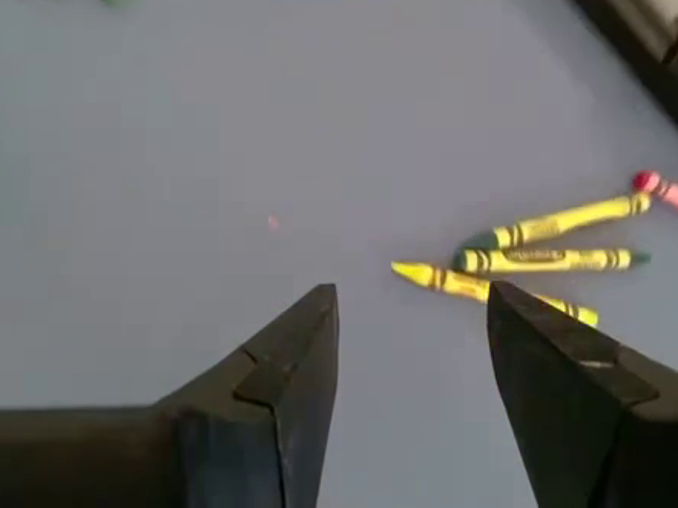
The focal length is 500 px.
Tell me the sideways offset of the yellow crayon seen at [480, 261] relative to the end effector. Give it in centimetres. Count left as positive. -3.8
Find the distance between the yellow crayon seen at [480, 261] and the camera. Give it in centimetres. 20.5
In a straight line, how far is the yellow-and-green crayon seen at [545, 226] from the fingertips in centimetres? 12.3
